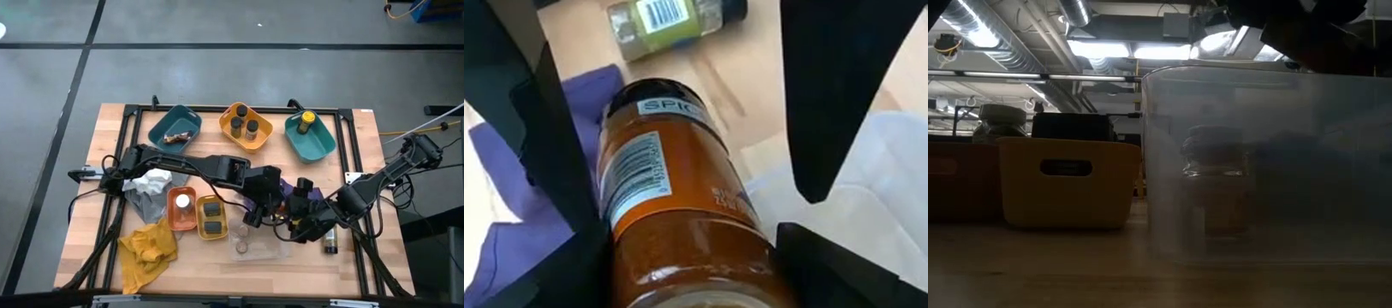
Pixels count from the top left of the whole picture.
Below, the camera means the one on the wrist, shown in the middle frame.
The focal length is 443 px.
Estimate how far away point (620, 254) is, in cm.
8.8
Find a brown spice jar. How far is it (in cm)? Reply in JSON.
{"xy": [678, 256], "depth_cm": 7.9}
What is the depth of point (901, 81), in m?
0.318
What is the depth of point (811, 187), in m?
0.111
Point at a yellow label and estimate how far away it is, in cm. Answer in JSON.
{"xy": [676, 8], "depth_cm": 31.8}
